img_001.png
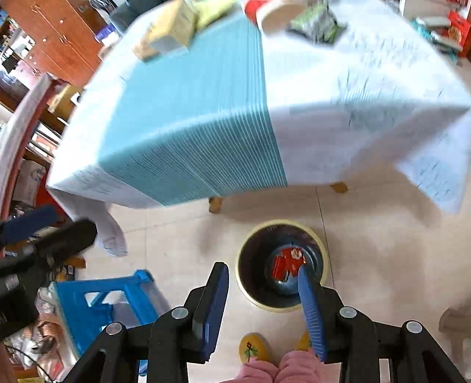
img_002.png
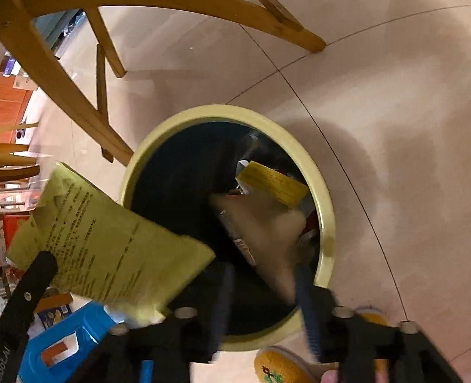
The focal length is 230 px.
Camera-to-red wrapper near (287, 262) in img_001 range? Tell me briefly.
About 826mm from the camera.
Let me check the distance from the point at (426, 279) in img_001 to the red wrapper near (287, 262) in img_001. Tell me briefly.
Roughly 639mm in a straight line.
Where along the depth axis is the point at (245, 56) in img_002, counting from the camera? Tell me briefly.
The camera is 522mm from the point at (245, 56) in img_002.
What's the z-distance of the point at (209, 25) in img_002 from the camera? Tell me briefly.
565mm or so.
